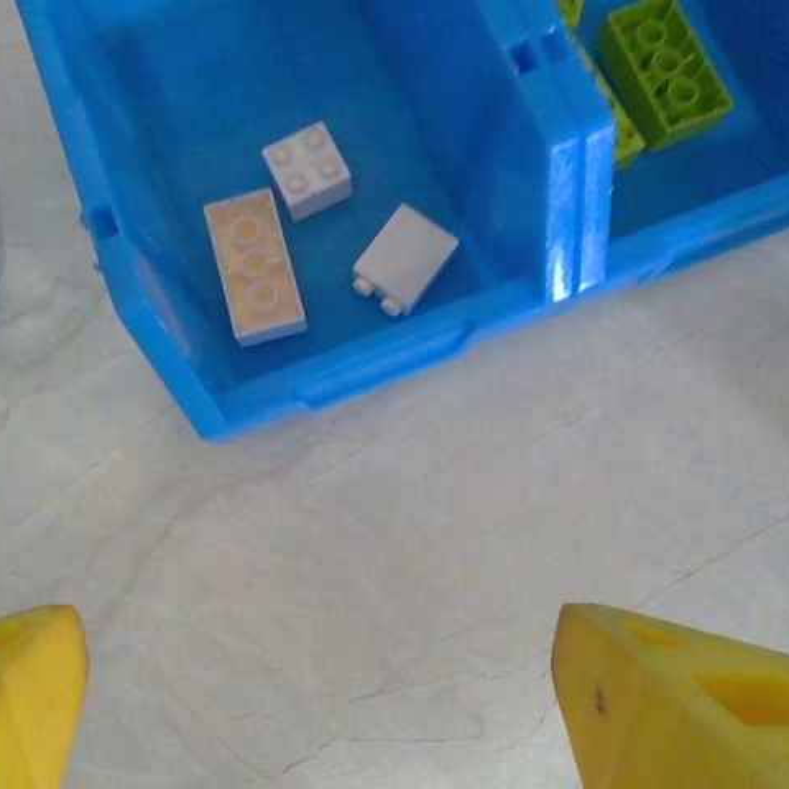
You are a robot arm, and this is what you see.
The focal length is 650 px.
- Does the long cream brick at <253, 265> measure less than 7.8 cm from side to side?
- yes
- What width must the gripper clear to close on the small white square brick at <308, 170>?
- 3.1 cm
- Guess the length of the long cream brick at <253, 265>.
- 6.6 cm
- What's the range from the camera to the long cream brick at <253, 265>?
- 28.7 cm
